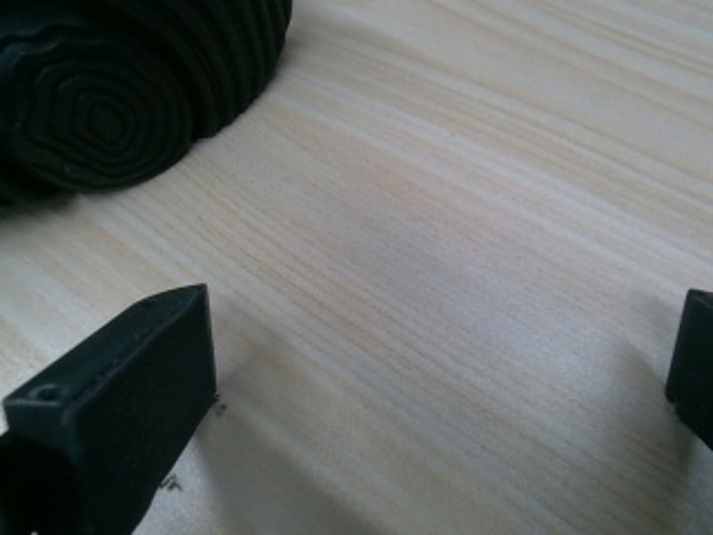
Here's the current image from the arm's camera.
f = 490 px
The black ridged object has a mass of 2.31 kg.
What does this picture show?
A black, rounded object with ridges sits at the upper left of a pale wood-grain surface, with dark gripper fingers at the left and right edges.

Straight-line distance, the point located at 88,90 to the spot at pixel 665,317 (centimetres)? A rough figure will do. Just the number.
13

What depth does the camera see the spot at pixel 141,179 at (centimetres)? A rough figure will do. Just the number.
13

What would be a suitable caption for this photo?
A robot gripper hovers over a light wood-grain surface near a dark ridged object.

Which one is more in the foreground, the point located at 88,90 or the spot at pixel 355,168?
point located at 88,90

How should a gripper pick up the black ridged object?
Gently, from opposite sides

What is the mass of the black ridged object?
The black ridged object has a mass of 2.31 kg.

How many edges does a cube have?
A cube has 12 edges.

